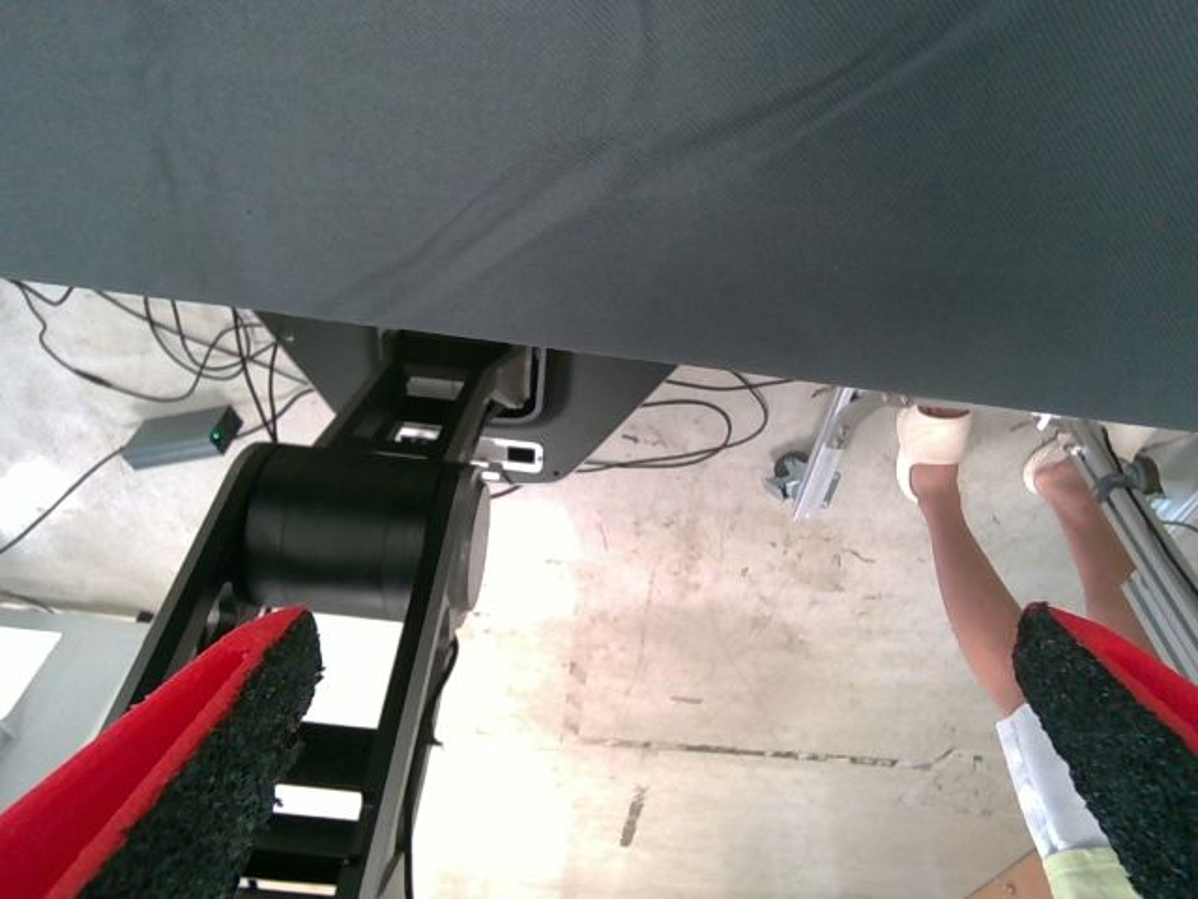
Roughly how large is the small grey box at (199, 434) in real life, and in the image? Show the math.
Actual span ~ 23.1 cm
Edges: (126, 447), (241, 427)
Span in the image = sqrt((241 - 126)**2 + (447 - 427)**2) = 117 px
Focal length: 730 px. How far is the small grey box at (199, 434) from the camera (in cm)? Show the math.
Distance = focal length * actual span / span in the image = 730 * 23.1 / 117 = 144.1 cm
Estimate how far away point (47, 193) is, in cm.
18.8
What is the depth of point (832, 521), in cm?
165.0
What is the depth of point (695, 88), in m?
0.165
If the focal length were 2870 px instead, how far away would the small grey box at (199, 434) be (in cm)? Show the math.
Distance = focal length * actual span / span in the image = 2870 * 23.1 / 117 = 566.6 cm
